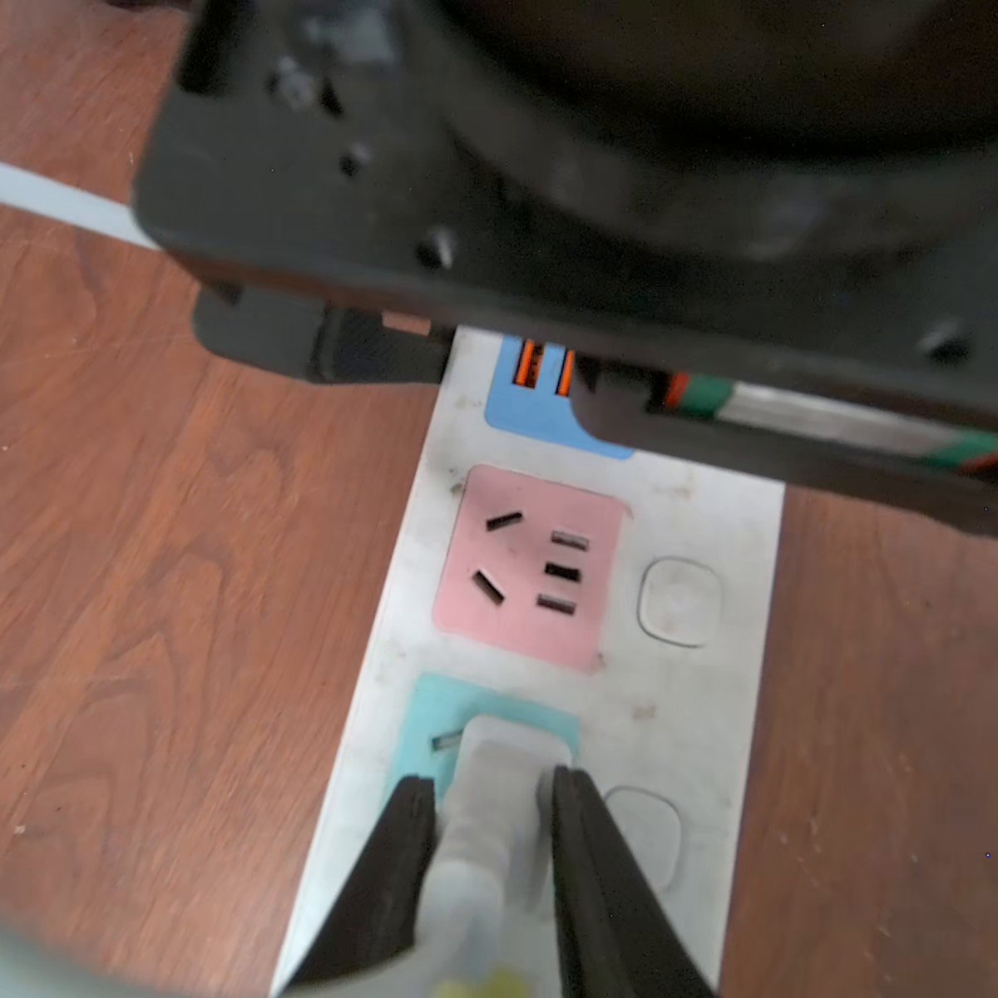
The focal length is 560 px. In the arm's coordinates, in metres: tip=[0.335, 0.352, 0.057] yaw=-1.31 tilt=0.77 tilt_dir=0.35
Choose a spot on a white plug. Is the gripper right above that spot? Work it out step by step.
White plug: at (488, 864)
Where the gripper would land: (507, 813)
Error right in the image ≈ -0.001 m
Error up in the image ≈ -0.001 m
Image right, in the arm's axes = (cos(yaw), sin(yaw)) = (cos(-1.31), sin(-1.31)) = (0.258, -0.966)
Image up, in the arm's axes = (-sin(yaw), cos(yaw)) = (0.966, 0.258)
Move = error right × image right + error up × image up = -0.001 × (0.258, -0.966) + (-0.001) × (0.966, 0.258) = (-0.001, 0.001) m
Goal = tip + move = (0.335, 0.352) + (-0.001, 0.001) = (0.334, 0.353) m
Distance to move = √((-0.001)² + 0.001²) = 0.001 m
Lined up (within 0.02 m)? 0.001 < 0.02, so yes
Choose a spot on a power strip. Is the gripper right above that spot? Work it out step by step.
Power strip: at (660, 704)
Where the gripper would land: (507, 813)
Error right in the image ≈ 0.029 m
Error up in the image ≈ 0.016 m
Image right, in the arm's axes = (cos(yaw), sin(yaw)) = (cos(-1.31), sin(-1.31)) = (0.258, -0.966)
Image up, in the arm's axes = (-sin(yaw), cos(yaw)) = (0.966, 0.258)
Move = error right × image right + error up × image up = 0.029 × (0.258, -0.966) + 0.016 × (0.966, 0.258) = (0.023, -0.024) m
Goal = tip + move = (0.335, 0.352) + (0.023, -0.024) = (0.358, 0.328) m
Distance to move = √(0.023² + (-0.024)²) = 0.033 m
Lined up (within 0.02 m)? 0.033 ≥ 0.02, so no
